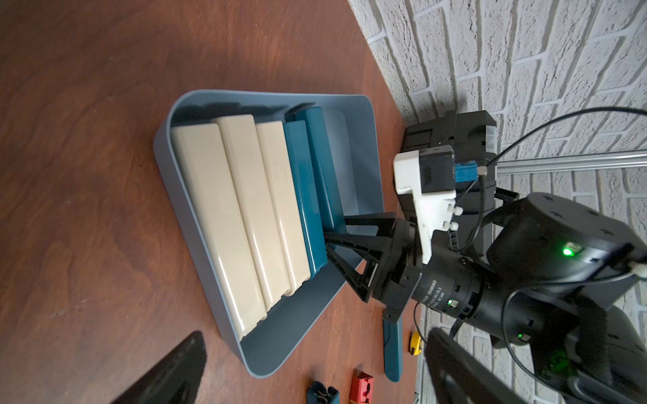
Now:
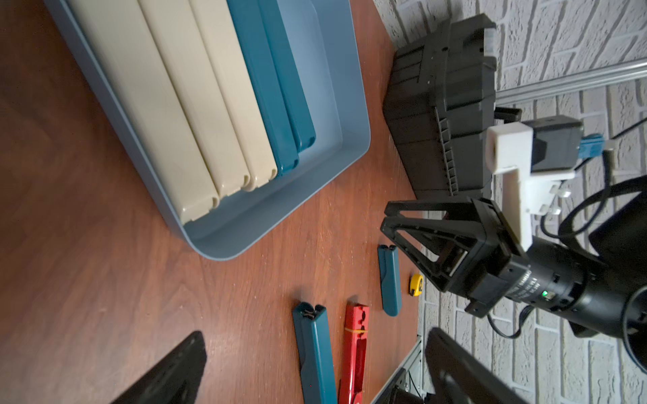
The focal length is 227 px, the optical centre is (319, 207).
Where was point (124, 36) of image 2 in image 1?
[221, 206]
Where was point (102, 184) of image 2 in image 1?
[178, 303]
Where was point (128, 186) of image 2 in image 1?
[195, 301]
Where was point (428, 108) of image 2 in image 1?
hidden
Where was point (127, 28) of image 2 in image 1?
[224, 199]
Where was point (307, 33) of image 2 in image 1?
[337, 136]
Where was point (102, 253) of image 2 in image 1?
hidden
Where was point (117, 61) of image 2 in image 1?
[214, 225]
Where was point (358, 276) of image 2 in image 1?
[364, 345]
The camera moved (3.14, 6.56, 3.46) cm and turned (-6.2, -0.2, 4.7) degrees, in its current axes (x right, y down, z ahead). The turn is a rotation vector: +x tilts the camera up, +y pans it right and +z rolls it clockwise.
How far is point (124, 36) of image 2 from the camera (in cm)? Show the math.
Same point in image 1: (221, 206)
Lens distortion: small, but non-square pixels can throw off triangulation
Depth ≈ 10.8 cm
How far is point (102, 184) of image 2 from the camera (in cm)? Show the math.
Same point in image 1: (178, 303)
Lens distortion: small
Corrected for the turn = (178, 303) rotated by (6.2, 0.2, -4.7) degrees = (192, 286)
Disparity in y = 286 - 184 = 102 px
Pixels from centre = 286 - 207 = 79 px
Depth = (focal length · move down - pixels from centre · move ahead) / disparity = (227 · 6.56 - 79 · 3.46) / 102 = (1489.12 - 273.34) / 102 = 1215.78 / 102 = 11.9 cm
